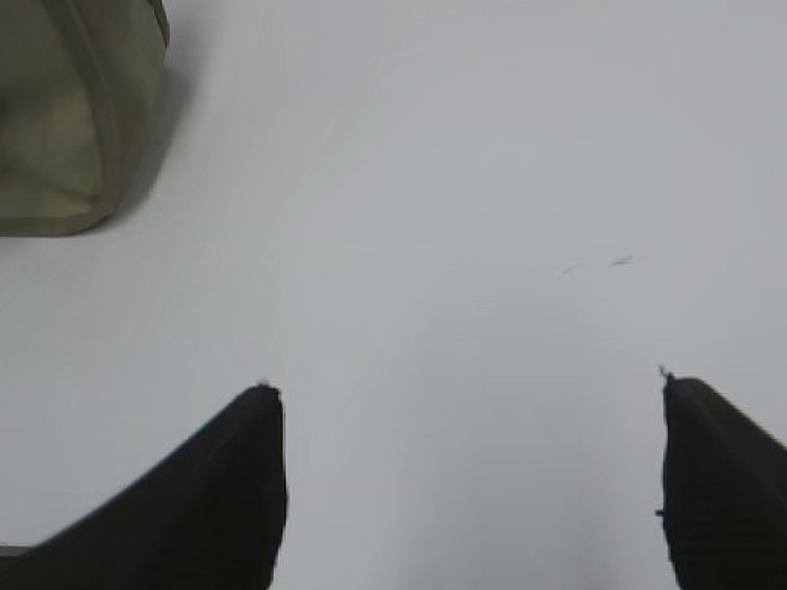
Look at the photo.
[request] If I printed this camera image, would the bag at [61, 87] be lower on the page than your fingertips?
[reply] no
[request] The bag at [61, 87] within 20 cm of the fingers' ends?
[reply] no
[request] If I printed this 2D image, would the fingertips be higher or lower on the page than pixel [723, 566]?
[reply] higher
